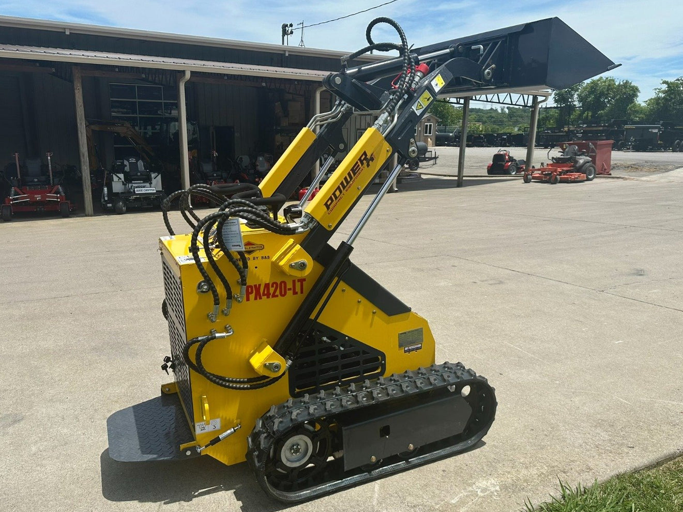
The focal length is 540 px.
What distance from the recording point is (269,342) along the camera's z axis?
324 cm

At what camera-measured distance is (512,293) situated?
711cm

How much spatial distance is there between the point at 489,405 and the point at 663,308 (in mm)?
4005

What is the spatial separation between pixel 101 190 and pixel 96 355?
53.5ft

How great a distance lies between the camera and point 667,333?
564 cm

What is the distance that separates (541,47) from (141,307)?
17.2 feet

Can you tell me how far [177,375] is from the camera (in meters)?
3.80

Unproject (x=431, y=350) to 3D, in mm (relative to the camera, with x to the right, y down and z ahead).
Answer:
(642, 671, 3821)

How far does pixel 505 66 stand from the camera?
4.46m

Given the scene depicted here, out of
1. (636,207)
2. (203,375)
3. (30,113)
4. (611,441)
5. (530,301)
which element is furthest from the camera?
(30,113)

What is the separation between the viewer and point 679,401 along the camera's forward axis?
420 cm

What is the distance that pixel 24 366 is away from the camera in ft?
16.3

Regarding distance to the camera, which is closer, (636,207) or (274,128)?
(636,207)

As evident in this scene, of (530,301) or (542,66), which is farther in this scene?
(530,301)

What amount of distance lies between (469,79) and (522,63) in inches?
23.2

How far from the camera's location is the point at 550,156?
38588 millimetres

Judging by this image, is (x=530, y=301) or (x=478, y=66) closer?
(x=478, y=66)

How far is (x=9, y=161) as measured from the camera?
833 inches

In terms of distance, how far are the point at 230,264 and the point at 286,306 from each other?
17.7 inches

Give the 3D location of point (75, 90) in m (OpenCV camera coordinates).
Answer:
(-6.95, -4.34, 14.11)

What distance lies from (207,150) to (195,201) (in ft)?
26.2

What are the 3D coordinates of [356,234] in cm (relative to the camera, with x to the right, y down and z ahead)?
(9, -13, 333)

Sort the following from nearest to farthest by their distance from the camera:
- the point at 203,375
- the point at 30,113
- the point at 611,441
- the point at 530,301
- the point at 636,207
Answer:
the point at 203,375 < the point at 611,441 < the point at 530,301 < the point at 636,207 < the point at 30,113
